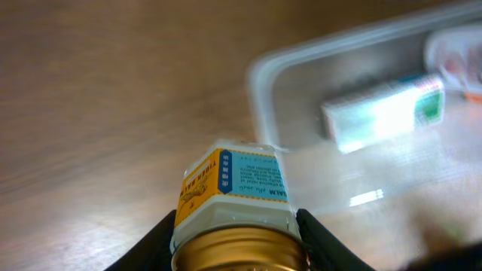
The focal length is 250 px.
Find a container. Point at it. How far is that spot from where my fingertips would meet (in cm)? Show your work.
Where the fingertips would meet: at (239, 222), depth ≈ 9.5 cm
Container: at (235, 214), depth ≈ 6.7 cm
Forward = object depth - fingertip depth = 6.7 - 9.5 = -2.8 cm
Right of the fingertips ≈ -0.1 cm
Down from the fingertips ≈ -1.2 cm
Straight-line distance = sqrt(forward^2 + right^2 + down^2) = sqrt((-2.8)^2 + (-0.1)^2 + (-1.2)^2) = 3.0 cm
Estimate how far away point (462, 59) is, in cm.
22.9
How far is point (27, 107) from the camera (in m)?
0.240
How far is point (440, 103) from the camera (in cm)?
25.7
